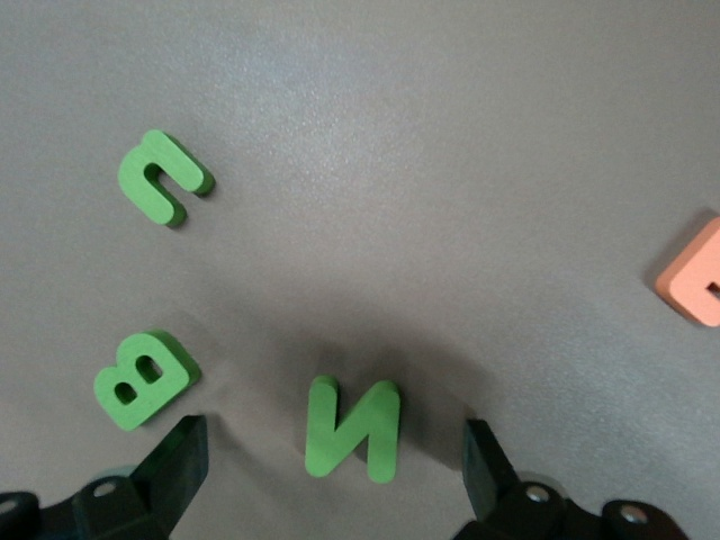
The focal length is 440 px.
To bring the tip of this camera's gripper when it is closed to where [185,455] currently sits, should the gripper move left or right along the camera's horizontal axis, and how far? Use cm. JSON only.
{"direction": "left", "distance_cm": 4.4}

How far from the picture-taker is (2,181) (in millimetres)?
147

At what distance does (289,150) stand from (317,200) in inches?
0.74

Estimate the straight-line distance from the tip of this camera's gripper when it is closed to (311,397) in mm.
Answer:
32

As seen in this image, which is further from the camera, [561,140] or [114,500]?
[561,140]

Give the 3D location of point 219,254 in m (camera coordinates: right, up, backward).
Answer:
(-0.048, 0.007, -0.146)

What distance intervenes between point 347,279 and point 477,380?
55mm

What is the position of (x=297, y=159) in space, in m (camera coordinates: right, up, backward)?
(-0.022, 0.038, -0.142)

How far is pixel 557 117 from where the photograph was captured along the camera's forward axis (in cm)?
13.8

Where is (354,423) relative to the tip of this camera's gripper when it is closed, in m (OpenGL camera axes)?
(0.008, 0.014, 0.023)

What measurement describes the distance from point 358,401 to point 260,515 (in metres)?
0.06

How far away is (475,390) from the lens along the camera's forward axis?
14.6 centimetres

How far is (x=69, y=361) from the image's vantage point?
15.1 centimetres

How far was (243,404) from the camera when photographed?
0.492 feet

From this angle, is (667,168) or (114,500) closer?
(114,500)

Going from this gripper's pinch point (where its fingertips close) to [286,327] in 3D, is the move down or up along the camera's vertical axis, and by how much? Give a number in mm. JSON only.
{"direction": "up", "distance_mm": 44}

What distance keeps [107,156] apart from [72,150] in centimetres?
1.2

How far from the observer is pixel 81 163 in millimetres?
146

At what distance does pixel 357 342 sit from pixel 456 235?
0.158 ft

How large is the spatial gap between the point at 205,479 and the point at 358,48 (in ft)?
0.51

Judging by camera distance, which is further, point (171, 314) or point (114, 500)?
point (171, 314)

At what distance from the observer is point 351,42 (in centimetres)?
13.9

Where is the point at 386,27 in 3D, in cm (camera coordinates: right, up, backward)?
(0.7, 7.9, -13.8)

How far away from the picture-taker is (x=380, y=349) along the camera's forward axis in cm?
14.6

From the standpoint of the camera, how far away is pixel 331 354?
5.79 inches
